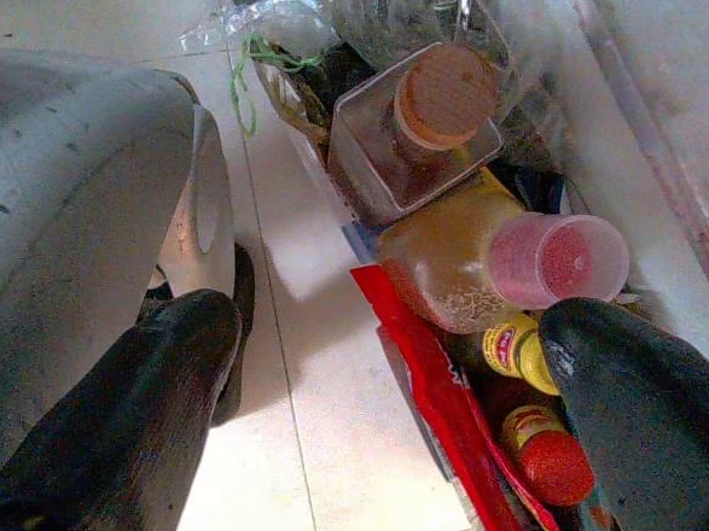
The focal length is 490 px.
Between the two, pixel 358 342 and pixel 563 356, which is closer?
pixel 563 356

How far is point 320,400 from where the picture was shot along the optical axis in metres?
0.556

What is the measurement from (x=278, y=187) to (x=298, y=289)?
118 millimetres

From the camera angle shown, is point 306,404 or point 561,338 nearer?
point 561,338

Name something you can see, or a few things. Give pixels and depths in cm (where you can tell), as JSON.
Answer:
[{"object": "cork-topped jar", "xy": [417, 130], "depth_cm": 21.4}, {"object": "pink-capped bottle", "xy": [495, 275]}]

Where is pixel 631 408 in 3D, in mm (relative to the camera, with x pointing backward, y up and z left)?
(-74, -22, -42)

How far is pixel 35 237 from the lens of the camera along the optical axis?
0.342ft

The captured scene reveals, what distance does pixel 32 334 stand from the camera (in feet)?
0.319

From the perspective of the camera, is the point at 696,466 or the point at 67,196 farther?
the point at 67,196

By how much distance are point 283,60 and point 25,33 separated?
392mm

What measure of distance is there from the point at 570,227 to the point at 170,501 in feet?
0.548

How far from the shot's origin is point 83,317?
11.2 centimetres

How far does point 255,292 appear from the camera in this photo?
0.560m

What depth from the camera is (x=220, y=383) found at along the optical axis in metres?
0.093

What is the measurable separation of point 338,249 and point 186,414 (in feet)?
1.608

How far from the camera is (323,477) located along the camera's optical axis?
1.815 ft

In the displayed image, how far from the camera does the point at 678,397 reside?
0.217 ft

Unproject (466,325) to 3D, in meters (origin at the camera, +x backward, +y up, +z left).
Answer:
(-0.272, -0.033, -0.062)
